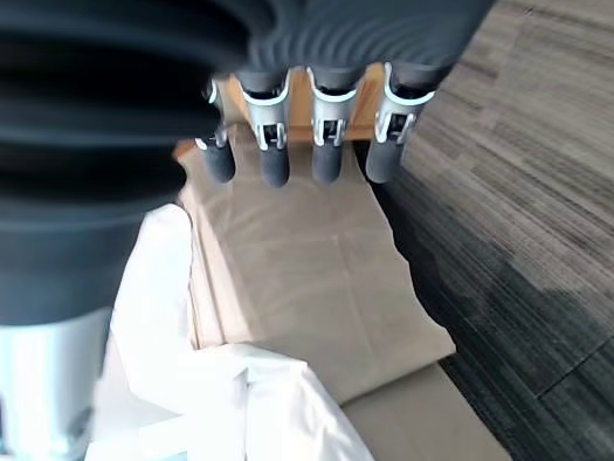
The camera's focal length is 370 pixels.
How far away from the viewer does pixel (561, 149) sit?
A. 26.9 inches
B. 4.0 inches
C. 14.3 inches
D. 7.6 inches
A
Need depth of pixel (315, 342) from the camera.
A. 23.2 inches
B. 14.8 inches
A
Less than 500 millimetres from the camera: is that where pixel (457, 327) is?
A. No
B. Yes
A
